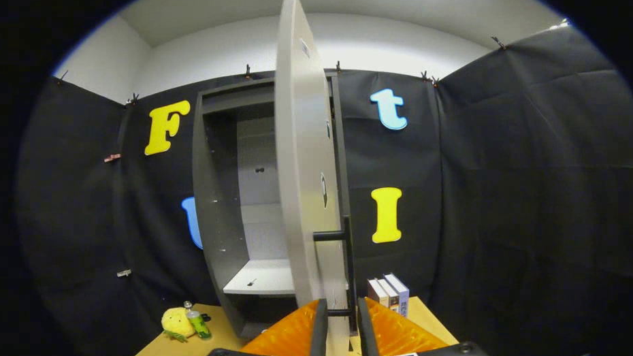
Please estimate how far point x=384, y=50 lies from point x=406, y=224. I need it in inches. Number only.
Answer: 47.7
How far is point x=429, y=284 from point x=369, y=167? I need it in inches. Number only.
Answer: 33.5
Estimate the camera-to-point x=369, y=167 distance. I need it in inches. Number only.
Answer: 41.6
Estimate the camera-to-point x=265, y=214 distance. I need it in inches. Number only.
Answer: 30.5
